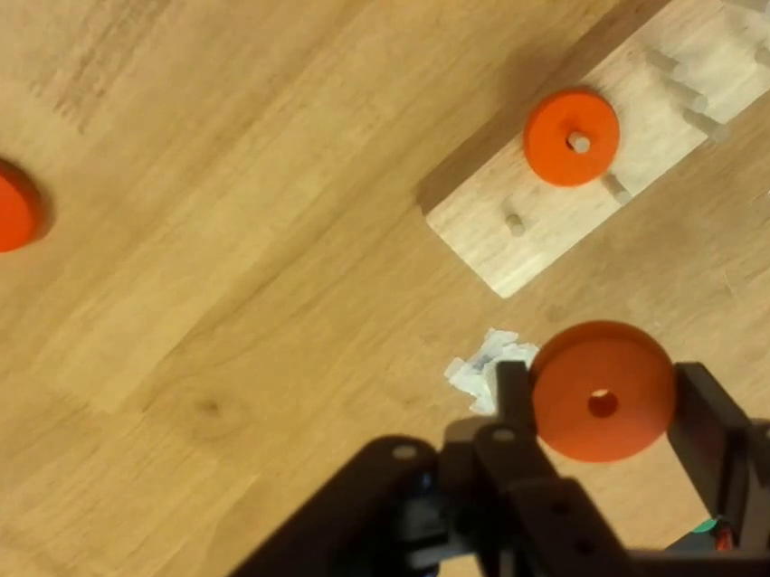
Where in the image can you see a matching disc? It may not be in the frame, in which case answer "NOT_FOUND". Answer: [549, 136]
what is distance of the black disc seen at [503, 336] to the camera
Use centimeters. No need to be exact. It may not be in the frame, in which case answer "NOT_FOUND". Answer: NOT_FOUND
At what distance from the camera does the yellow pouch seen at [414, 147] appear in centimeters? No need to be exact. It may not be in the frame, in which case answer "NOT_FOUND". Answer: NOT_FOUND
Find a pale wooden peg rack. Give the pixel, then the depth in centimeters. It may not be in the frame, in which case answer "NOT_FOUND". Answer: [563, 217], 28cm
